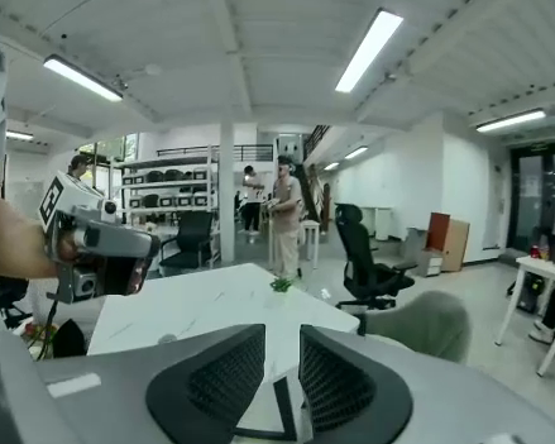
- the point at (406, 294) z distance from camera: 2.0m
- the point at (335, 119) z distance from camera: 3.3m
- the point at (446, 123) z distance from camera: 2.5m
- the point at (162, 310) z distance from camera: 0.5m
- the point at (173, 110) z distance from camera: 3.3m
- the point at (256, 58) z distance from camera: 2.0m
- the point at (416, 300) depth: 0.6m
